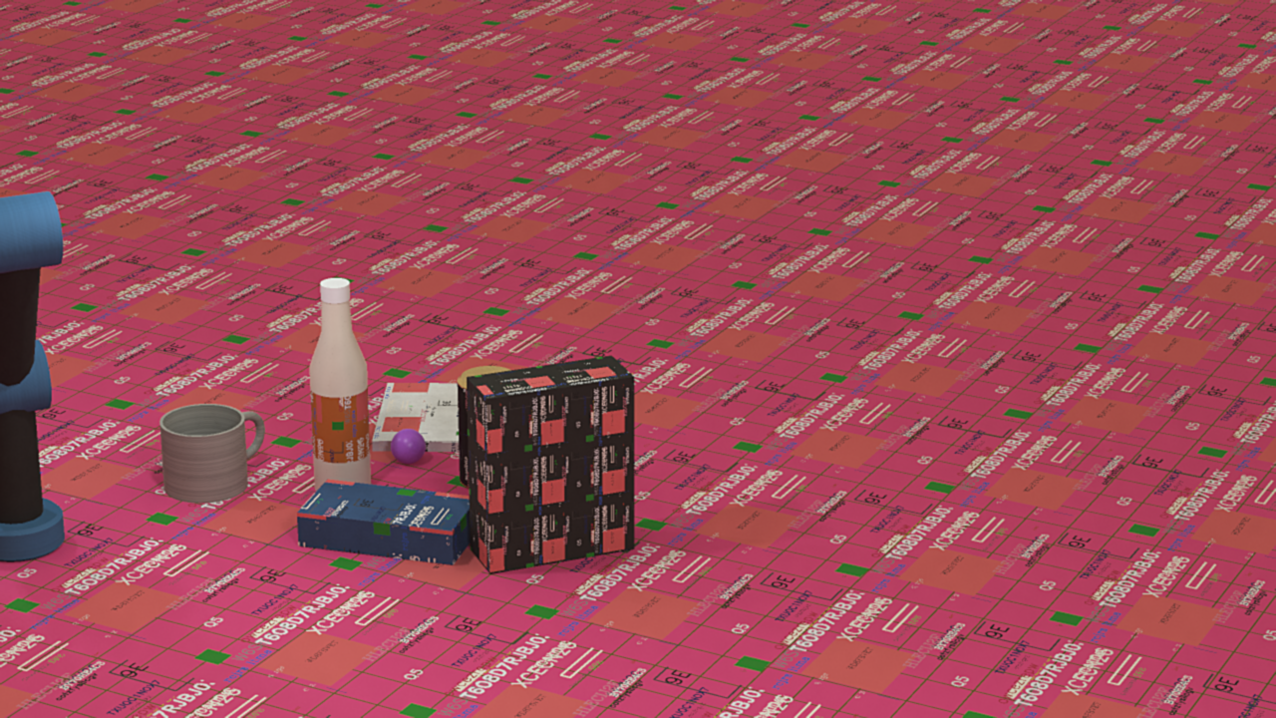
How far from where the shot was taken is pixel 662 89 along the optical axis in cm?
452.3

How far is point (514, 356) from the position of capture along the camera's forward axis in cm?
350.5

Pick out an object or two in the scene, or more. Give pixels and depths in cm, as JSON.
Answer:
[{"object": "bottle", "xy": [339, 394], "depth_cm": 308.8}, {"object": "ball", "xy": [408, 446], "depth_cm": 319.2}]

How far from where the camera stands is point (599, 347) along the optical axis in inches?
139.07

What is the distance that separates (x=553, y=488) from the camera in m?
2.95

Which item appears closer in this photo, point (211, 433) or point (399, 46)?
point (211, 433)

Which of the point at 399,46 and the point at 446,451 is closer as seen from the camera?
the point at 446,451

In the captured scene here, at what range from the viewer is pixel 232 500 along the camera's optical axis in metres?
3.13

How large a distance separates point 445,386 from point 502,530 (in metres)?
0.47

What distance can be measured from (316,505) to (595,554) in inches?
11.42

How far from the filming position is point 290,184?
4096mm

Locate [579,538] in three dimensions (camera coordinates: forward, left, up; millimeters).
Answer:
(2986, 59, -181)

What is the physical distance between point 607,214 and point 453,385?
25.74 inches

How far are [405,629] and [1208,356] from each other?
114.5 centimetres

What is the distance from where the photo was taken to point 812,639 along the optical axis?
111.47 inches

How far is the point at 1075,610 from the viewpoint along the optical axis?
2889mm

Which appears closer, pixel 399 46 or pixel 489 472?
pixel 489 472

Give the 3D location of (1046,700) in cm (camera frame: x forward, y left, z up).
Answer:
(271.9, -37.5, -31.3)
